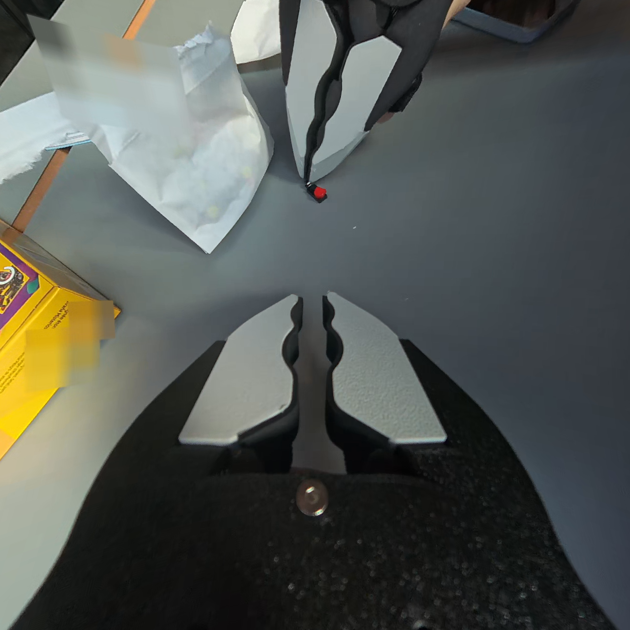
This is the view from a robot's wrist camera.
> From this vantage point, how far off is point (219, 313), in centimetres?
18.9 centimetres
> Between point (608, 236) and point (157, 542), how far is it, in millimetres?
256 millimetres
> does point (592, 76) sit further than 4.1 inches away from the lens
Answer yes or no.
yes
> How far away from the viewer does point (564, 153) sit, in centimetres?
18.8 centimetres
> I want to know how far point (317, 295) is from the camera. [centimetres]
18.2 centimetres
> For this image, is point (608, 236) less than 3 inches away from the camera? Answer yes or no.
no
